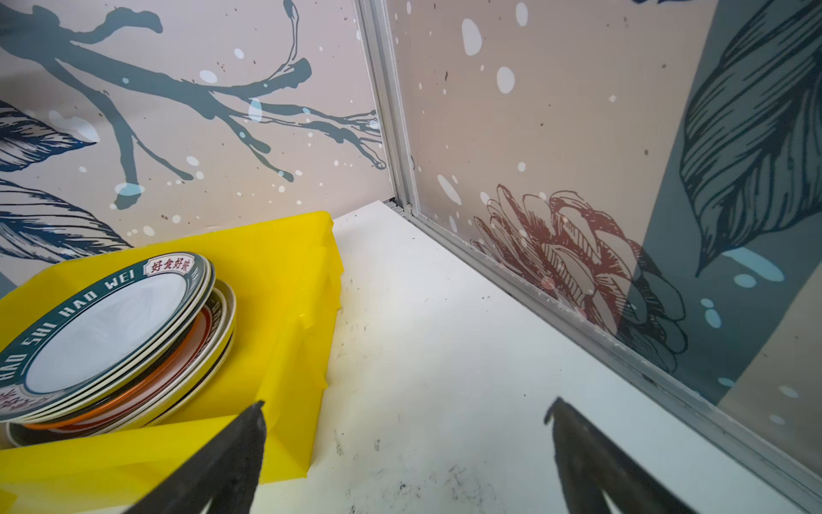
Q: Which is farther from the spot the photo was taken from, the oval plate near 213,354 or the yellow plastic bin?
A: yellow plastic bin
